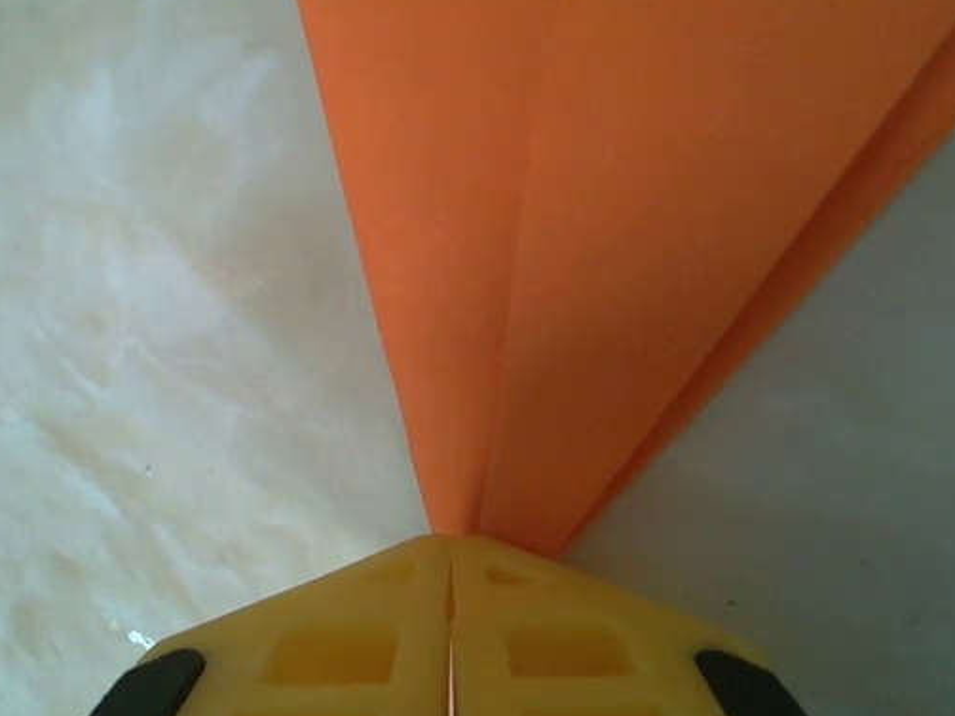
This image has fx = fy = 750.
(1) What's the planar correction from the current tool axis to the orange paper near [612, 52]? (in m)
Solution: right by 0.015 meters / up by 0.062 meters
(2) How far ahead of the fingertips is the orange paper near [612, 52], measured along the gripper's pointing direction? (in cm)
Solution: 0.6 centimeters
